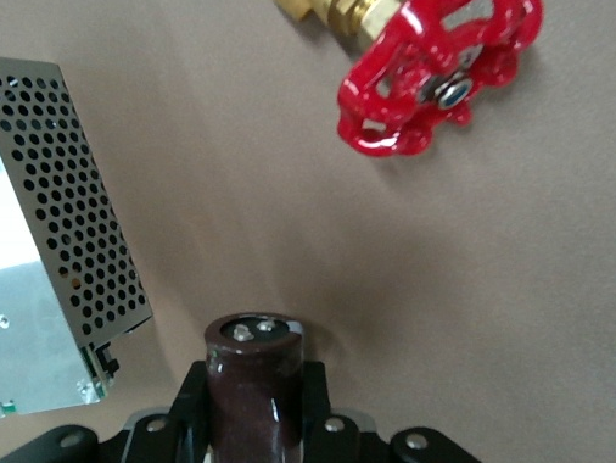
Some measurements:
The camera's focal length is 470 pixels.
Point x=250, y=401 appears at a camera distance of 13.6 cm.
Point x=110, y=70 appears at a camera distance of 17.0 cm.
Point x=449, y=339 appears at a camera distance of 15.1 cm.
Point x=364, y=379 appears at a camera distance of 16.3 cm.
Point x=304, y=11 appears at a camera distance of 12.7 cm.
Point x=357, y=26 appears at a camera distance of 11.8 cm.
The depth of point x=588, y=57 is 12.3 cm.
